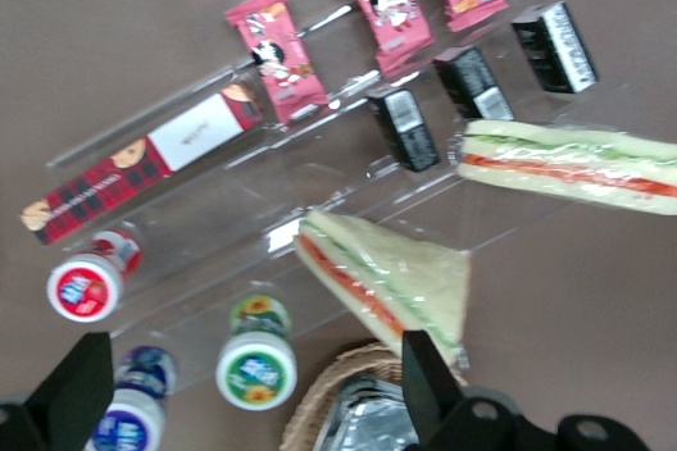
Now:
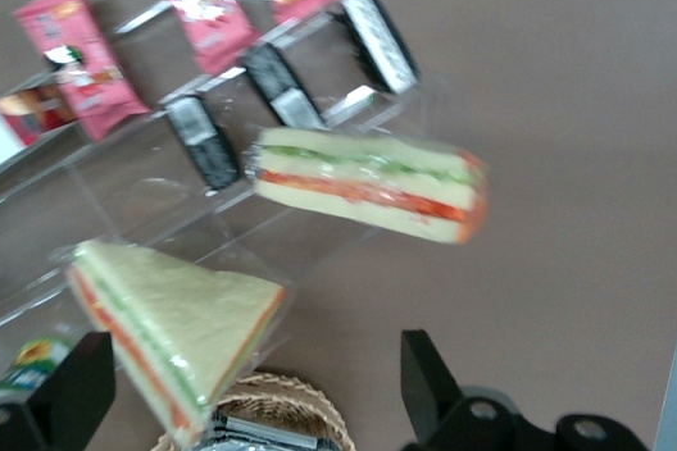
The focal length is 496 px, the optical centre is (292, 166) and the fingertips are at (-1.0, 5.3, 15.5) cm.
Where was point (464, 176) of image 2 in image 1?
out of view
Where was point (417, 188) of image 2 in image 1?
[638, 171]
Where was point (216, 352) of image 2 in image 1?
[451, 303]
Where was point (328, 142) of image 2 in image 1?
[542, 132]
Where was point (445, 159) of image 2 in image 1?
[667, 147]
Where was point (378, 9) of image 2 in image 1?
[569, 19]
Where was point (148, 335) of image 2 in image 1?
[392, 285]
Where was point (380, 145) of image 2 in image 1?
[595, 135]
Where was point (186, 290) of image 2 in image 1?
[407, 253]
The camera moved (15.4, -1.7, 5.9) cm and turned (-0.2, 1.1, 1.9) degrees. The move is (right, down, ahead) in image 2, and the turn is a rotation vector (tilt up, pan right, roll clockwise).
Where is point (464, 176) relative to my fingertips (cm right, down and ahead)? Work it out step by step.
Same point in image 1: out of view, so can't triangulate
Depth by eye ≈ 25.2 cm
Right of the camera = (x - centre x) * depth / focal length = (464 - 292) * 25.2 / 496 = 8.7 cm
Down from the camera = (y - centre y) * depth / focal length = (176 - 166) * 25.2 / 496 = 0.5 cm
From the fingertips = (right, down, depth) - fingertips = (8.7, 0.5, 25.2) - (-1.0, 5.3, 15.5) = (9.7, -4.8, 9.7) cm
Between the fingers? no
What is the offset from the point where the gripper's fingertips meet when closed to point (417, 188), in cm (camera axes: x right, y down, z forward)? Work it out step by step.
Same point in image 1: (638, 171)
Lens distortion: small
Corrected for the turn = (638, 171) rotated by (0.2, -1.1, -1.9) degrees = (624, 158)
Disparity in x = 624 - 417 = 207 px
Pixels from centre = 624 - 292 = 332 px
Depth = (focal length * move right - pixels from centre * move ahead) / disparity = (496 * 15.4 - 332 * 5.9) / 207 = (7638.4 - 1958.8) / 207 = 5679.6 / 207 = 27.4 cm
Right of the camera = (x - centre x) * depth / focal length = (417 - 292) * 27.4 / 496 = 6.9 cm
Down from the camera = (y - centre y) * depth / focal length = (188 - 166) * 27.4 / 496 = 1.2 cm
From the fingertips = (right, down, depth) - fingertips = (6.9, 1.2, 27.4) - (-1.0, 5.3, 15.5) = (7.9, -4.1, 11.9) cm
Between the fingers? no
